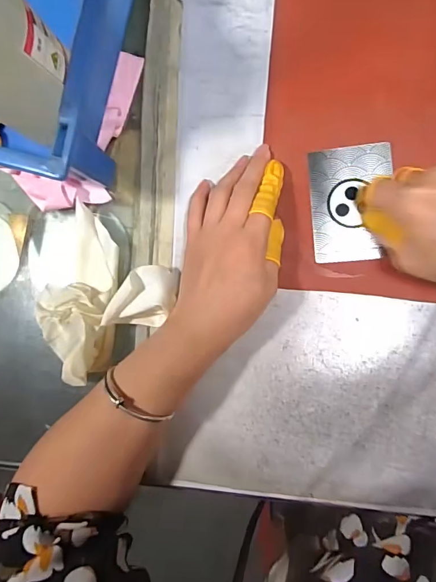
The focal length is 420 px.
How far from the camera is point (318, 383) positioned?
330 mm

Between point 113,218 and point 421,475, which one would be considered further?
point 113,218

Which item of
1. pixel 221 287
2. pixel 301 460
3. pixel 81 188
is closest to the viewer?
pixel 221 287

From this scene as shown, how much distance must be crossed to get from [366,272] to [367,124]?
11.6 cm

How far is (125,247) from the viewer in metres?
0.378

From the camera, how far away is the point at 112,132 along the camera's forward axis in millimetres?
353

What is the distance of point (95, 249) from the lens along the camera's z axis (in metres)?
0.365

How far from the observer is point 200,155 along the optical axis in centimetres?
35.5

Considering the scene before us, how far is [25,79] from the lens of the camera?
0.907 ft

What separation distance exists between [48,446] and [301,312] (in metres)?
0.218

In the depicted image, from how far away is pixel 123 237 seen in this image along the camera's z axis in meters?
0.378

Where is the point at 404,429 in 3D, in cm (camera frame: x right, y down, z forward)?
(14.2, 10.5, 32.0)

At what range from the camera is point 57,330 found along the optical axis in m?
0.333

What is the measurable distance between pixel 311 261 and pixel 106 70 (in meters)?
0.214

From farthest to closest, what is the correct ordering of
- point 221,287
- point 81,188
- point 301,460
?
point 81,188 > point 301,460 > point 221,287

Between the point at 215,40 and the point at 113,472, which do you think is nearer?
the point at 113,472

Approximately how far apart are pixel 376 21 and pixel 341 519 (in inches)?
17.66

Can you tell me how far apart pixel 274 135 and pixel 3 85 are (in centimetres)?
19.5

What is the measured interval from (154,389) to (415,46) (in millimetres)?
329

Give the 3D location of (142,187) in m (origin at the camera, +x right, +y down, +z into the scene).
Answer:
(-0.064, -0.088, 0.360)

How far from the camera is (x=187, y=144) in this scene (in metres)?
0.357

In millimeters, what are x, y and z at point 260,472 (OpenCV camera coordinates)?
(34, 143, 334)

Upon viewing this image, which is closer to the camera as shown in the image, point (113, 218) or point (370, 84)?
point (370, 84)
